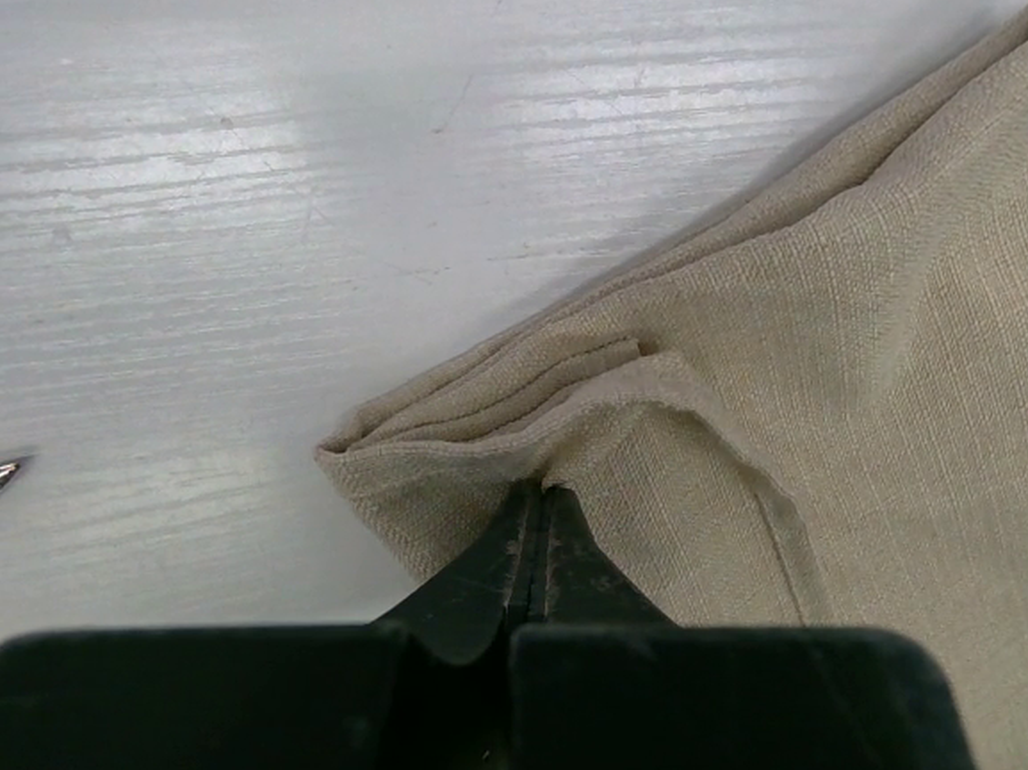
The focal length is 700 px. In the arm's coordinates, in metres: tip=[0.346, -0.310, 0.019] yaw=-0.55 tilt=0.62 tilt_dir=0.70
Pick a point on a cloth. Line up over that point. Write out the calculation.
Cloth: at (845, 412)
Spot straight below the gripper: (539, 489)
Gap right in the image ≈ 0.072 m
Gap up in the image ≈ 0.014 m
Image right, in the arm's axes = (cos(yaw), sin(yaw)) = (cos(-0.55), sin(-0.55)) = (0.853, -0.523)
Image up, in the arm's axes = (-sin(yaw), cos(yaw)) = (0.523, 0.853)
Move = gap right × image right + gap up × image up = 0.072 × (0.853, -0.523) + 0.014 × (0.523, 0.853) = (0.069, -0.026) m
Goal = tip + move = (0.346, -0.310) + (0.069, -0.026) = (0.415, -0.336) m
Distance to move = √(0.069² + (-0.026)²) = 0.074 m
Lined up before moving (within 0.02 m)? 0.074 ≥ 0.02, so no
